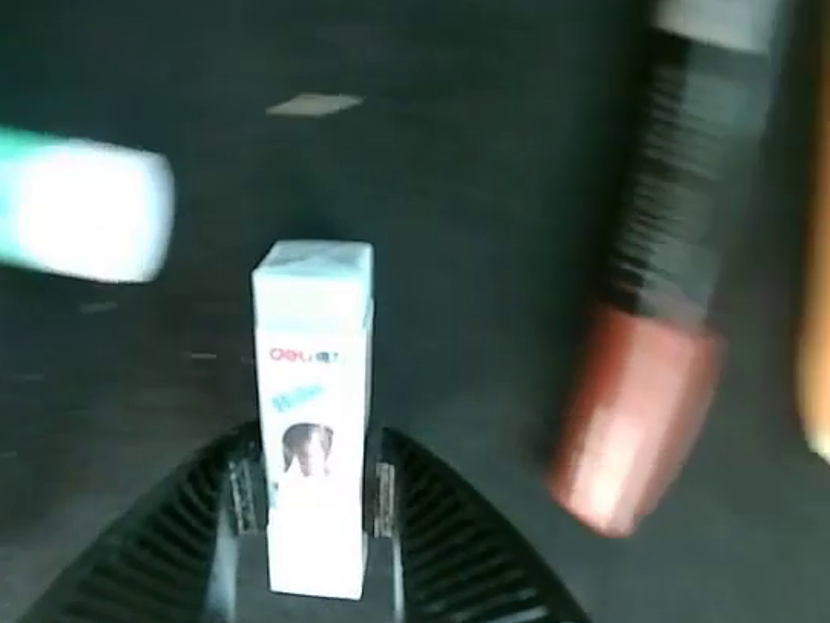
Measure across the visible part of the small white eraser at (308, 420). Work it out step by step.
Real size ≈ 1.9 cm
Endpoints: (261, 420), (367, 420)
Size in the image = 367 − 261 = 106 px
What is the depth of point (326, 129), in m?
0.125
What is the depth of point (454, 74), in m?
0.118
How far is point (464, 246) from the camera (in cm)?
13.1
